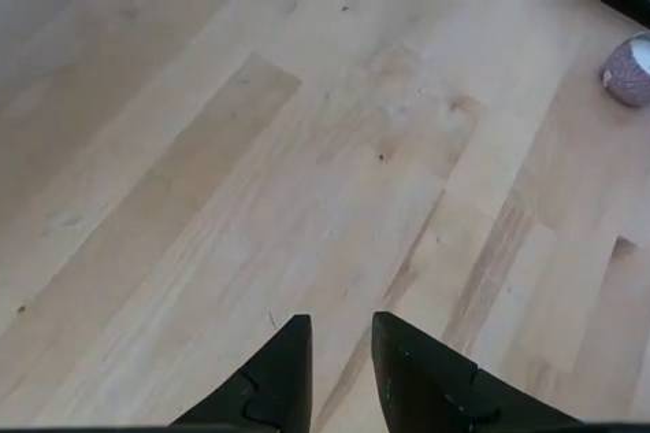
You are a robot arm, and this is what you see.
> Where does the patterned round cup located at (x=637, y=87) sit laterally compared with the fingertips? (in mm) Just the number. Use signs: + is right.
+289
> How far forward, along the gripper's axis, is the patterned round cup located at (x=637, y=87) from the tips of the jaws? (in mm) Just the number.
319
